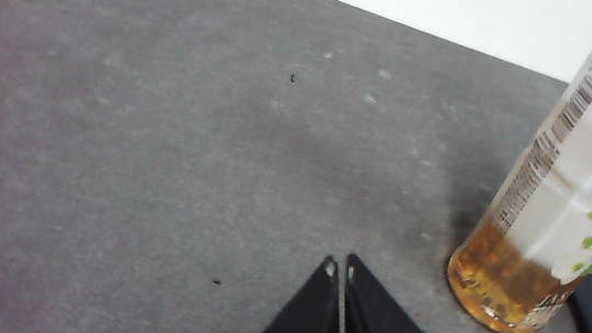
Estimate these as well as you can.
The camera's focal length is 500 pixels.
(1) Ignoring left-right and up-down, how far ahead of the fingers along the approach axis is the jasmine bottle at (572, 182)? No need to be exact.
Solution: About 11 cm along the axis.
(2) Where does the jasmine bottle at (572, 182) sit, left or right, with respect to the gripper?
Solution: From what I can see, right.
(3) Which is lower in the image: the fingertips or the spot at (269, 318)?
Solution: In the image, the spot at (269, 318) appears lower than the fingertips.
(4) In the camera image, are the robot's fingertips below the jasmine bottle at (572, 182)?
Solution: Yes.
